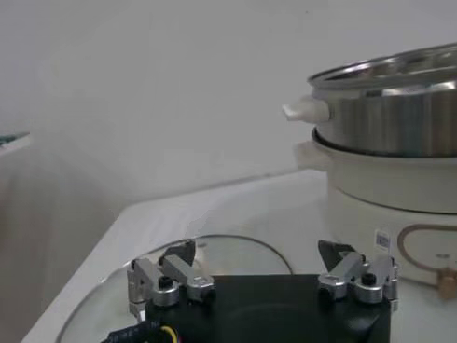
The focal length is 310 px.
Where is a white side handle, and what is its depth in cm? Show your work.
Position in the image: (311, 157)
Opposite edges: (310, 167), (314, 142)
Span in the image = √((314 − 310)² + (167 − 142)²) = 25 px
Real span ≈ 3.2 cm
Depth = focal length × real span / span in the image = 310 × 3.2 / 25 = 39.7 cm
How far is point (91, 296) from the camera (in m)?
0.420
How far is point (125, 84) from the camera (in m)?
0.639
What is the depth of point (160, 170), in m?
0.704
